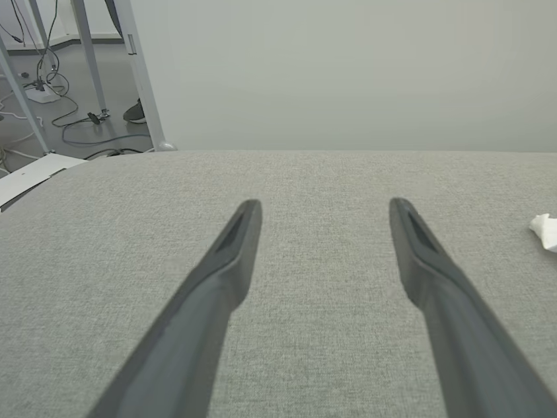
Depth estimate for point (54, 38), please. 234cm
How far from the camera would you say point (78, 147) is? 116cm
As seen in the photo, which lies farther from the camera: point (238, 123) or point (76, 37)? point (76, 37)
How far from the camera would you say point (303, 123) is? 59cm
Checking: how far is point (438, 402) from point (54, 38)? 305cm
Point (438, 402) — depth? 16cm
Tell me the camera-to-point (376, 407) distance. 16cm
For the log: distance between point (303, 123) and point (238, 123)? 12cm
